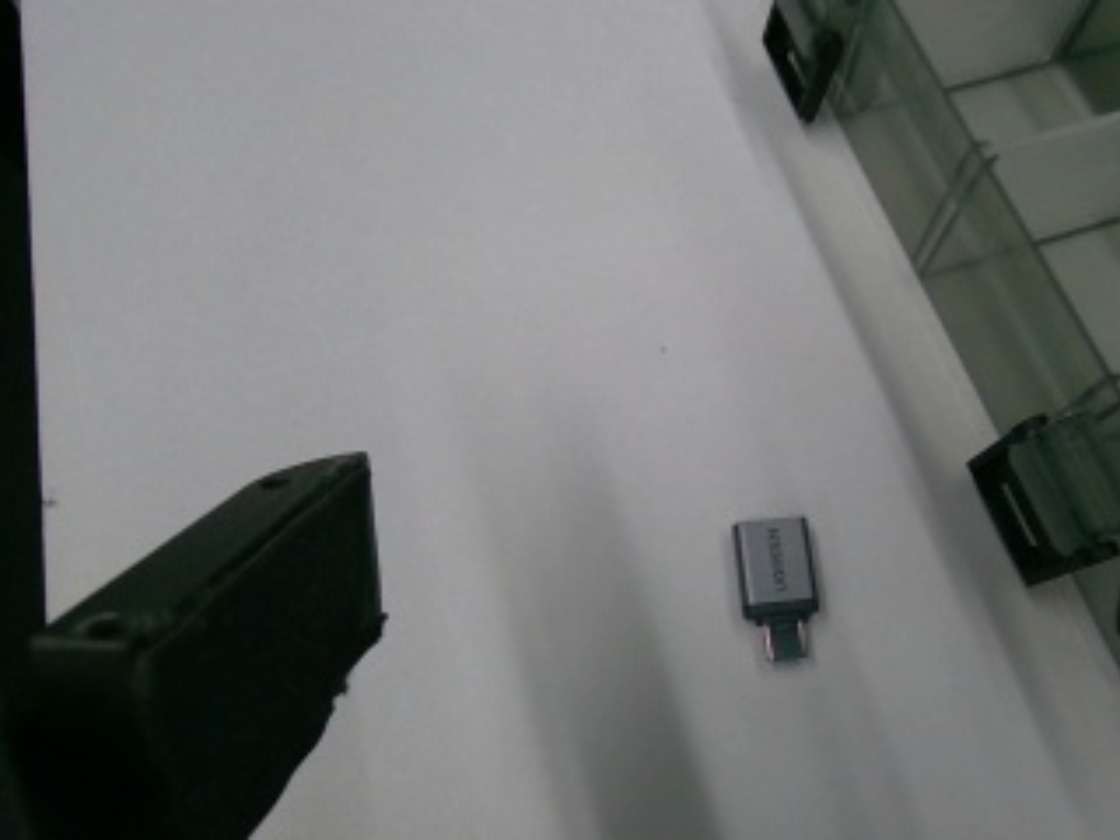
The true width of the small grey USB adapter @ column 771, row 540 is 1.3 centimeters.
